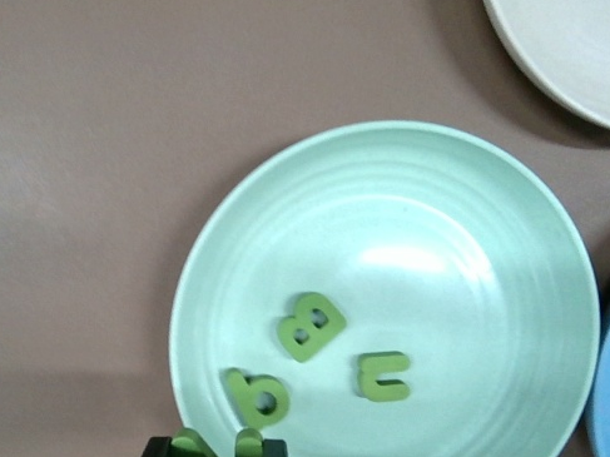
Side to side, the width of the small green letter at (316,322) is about 2.9 cm.
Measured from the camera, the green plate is 24.5 cm away.
